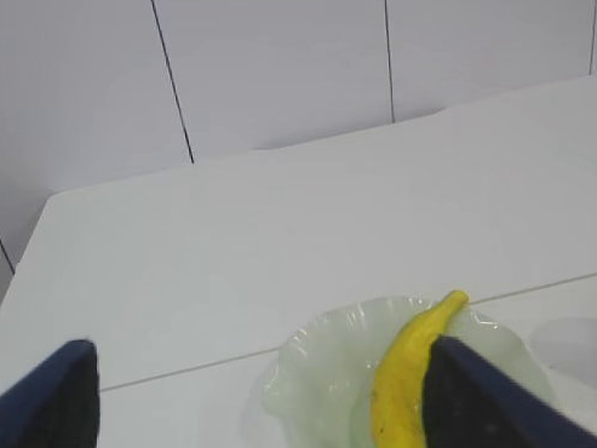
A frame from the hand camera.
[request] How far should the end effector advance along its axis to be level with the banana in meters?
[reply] 0.303
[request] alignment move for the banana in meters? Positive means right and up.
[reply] (0.116, -0.219)
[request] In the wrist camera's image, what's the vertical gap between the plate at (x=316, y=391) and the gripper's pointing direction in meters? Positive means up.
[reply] -0.255
